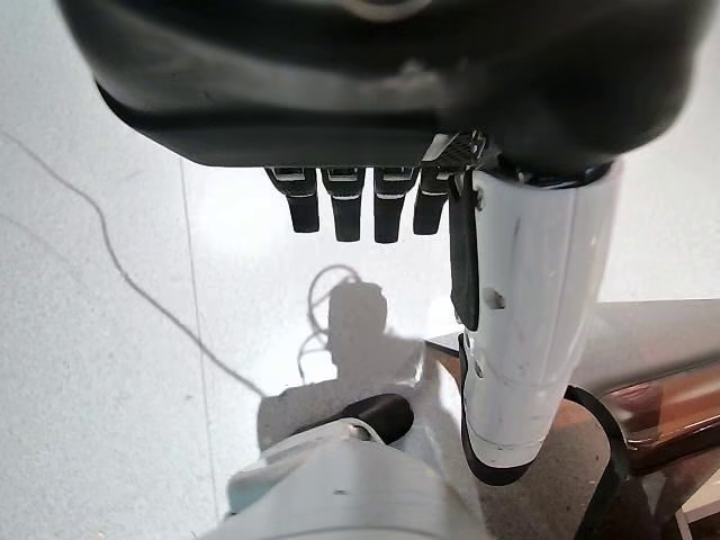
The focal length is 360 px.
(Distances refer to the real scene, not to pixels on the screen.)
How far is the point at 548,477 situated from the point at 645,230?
44.2 cm

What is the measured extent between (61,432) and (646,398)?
0.686m

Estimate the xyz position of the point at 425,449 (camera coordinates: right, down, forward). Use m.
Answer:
(0.083, 0.266, 0.525)

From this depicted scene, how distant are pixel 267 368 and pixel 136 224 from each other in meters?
0.323

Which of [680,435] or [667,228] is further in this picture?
[667,228]

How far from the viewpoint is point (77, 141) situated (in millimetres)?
635

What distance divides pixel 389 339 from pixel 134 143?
55.4 centimetres

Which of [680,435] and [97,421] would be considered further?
[97,421]

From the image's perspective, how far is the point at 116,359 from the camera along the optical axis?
1.785ft

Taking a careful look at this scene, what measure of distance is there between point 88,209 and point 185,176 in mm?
162

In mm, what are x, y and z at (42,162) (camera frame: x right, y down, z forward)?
(-555, -175, 622)

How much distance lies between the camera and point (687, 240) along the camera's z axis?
24.74 inches

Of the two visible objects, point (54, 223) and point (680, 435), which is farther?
point (54, 223)

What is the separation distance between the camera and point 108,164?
62.6 cm

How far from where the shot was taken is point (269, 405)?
0.533 m

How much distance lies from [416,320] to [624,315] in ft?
1.136

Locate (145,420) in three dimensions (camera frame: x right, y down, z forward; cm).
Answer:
(-31.7, 22.2, 52.2)

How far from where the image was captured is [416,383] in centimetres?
54.8

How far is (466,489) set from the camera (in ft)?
1.693

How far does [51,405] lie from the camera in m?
0.524

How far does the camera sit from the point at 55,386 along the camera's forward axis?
1.742 ft
